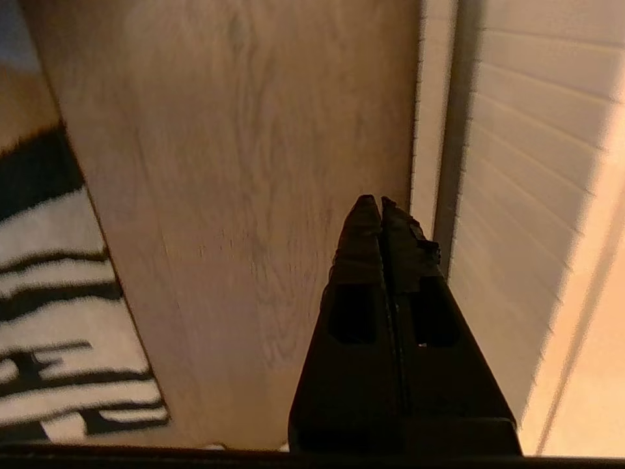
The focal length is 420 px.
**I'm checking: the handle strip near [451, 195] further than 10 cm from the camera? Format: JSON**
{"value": true}

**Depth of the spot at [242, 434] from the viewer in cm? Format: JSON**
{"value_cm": 89.1}

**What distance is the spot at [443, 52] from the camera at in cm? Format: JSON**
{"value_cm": 37.5}

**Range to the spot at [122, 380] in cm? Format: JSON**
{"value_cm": 78.8}

